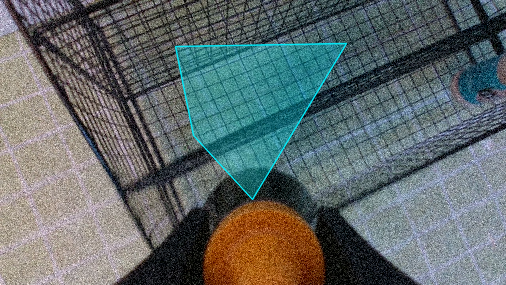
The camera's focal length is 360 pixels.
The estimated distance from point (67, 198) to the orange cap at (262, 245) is 31.1 cm.
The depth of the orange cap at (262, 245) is 8.5 cm.
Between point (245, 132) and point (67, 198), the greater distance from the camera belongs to point (67, 198).
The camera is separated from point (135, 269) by 8.1 cm.
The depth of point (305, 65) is 36.8 cm.
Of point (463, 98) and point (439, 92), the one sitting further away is point (439, 92).
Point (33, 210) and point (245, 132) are 23.7 cm apart.
